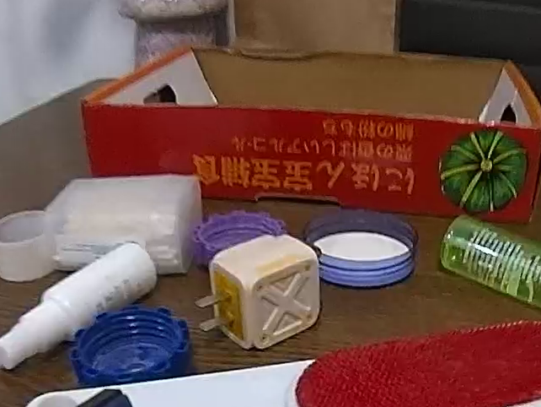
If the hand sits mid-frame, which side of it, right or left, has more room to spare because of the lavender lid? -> left
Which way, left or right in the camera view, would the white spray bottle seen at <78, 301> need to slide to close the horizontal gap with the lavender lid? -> right
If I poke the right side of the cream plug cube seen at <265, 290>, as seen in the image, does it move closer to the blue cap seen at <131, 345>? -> yes
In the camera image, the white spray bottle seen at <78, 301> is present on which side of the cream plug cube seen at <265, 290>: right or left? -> left
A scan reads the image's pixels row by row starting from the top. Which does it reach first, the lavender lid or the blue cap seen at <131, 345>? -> the lavender lid
